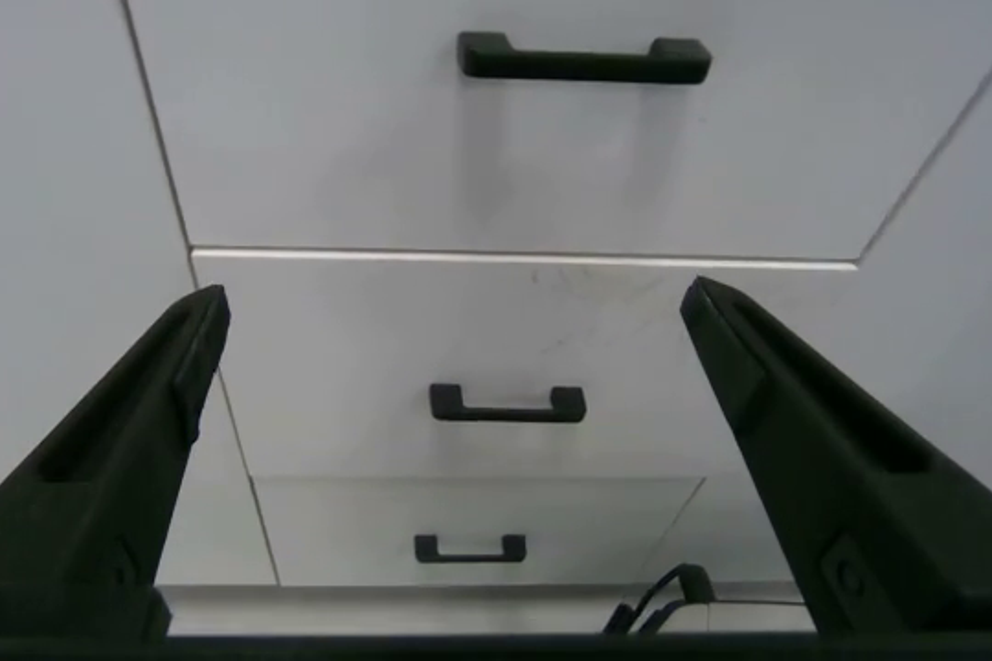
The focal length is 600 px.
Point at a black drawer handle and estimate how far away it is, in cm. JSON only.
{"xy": [678, 61], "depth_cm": 23.7}
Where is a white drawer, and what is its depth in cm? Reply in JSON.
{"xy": [342, 524], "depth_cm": 50.7}
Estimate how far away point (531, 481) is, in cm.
47.4
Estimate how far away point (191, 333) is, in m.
0.110
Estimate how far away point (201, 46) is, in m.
0.240
